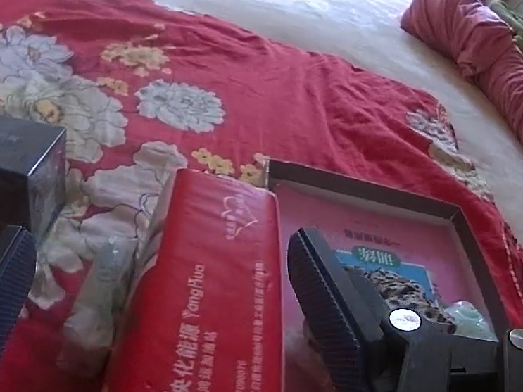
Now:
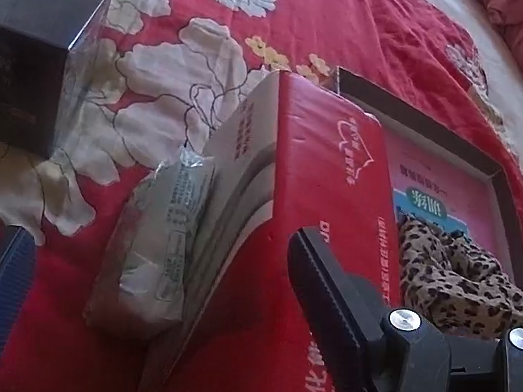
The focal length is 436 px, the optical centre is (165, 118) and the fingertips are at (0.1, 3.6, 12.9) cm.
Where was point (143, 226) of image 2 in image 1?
[83, 287]
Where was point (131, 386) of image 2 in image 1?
out of view
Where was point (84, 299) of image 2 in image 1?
[57, 352]
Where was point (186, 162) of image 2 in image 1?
[112, 241]
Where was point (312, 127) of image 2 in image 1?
[199, 204]
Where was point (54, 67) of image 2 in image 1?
[22, 190]
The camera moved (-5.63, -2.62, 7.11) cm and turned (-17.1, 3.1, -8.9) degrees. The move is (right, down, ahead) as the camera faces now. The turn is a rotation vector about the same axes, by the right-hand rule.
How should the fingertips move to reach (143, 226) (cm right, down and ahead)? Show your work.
Match in image 1: (83, 287)
Lens distortion: too large to triangulate
Depth by eye ≈ 16.1 cm
Right of the camera = (x − centre x) × depth / focal length = (143 − 165) × 16.1 / 436 = -0.8 cm
Down from the camera = (y − centre y) × depth / focal length = (226 − 118) × 16.1 / 436 = 4.0 cm
From the fingertips = (right, down, depth) − fingertips = (-0.8, 4.0, 16.1) − (0.1, 3.6, 12.9) = (-0.9, 0.4, 3.2) cm
If I closed now, would that point be between the fingertips? no
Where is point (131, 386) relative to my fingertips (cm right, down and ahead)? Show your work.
Match in image 1: out of view, so can't triangulate
Depth by eye ≈ 16.0 cm
Right of the camera ≈ -1.5 cm
Down from the camera ≈ 11.4 cm
From the fingertips = (right, down, depth) − fingertips = (-1.5, 11.4, 16.0) − (0.1, 3.6, 12.9) = (-1.6, 7.8, 3.1) cm
If I closed now, would that point be between the fingertips? no
